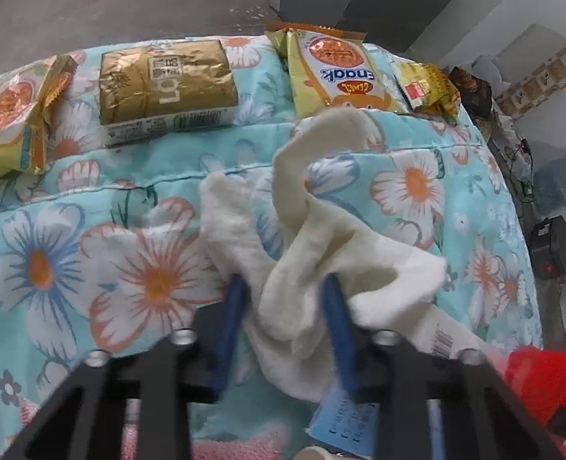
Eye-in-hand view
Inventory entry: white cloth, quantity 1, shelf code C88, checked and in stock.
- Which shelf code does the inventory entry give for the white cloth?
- C88
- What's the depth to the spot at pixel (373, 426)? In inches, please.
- roughly 3.7 inches
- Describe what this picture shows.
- A dark gripper is in front of a blue floral cloth that holds a crumpled white cloth, a gold pack and several shiny snack-like packets.
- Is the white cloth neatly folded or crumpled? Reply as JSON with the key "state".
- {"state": "crumpled"}
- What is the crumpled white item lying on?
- A floral-patterned cloth
